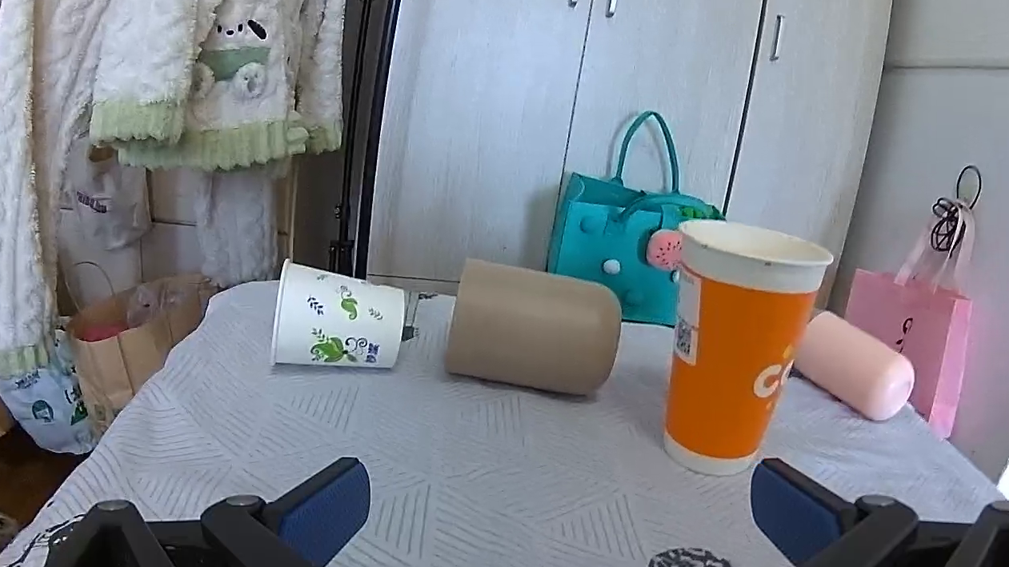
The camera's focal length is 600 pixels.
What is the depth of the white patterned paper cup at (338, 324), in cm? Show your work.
Physical size ≈ 5.5 cm
Opposite edges: (333, 365), (345, 276)
Size in pixels = √((345 − 333)² + (365 − 276)²) = 90 px
Distance = focal length × physical size ÷ size in pixels = 600 × 5.5 ÷ 90 = 36.7 cm
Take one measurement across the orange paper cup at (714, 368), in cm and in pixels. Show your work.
Physical size ≈ 14.7 cm
Opposite edges: (682, 465), (760, 229)
Size in pixels = √((760 − 682)² + (465 − 229)²) = 249 px
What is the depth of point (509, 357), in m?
0.36
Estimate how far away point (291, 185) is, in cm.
109.3
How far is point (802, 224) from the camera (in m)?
1.23
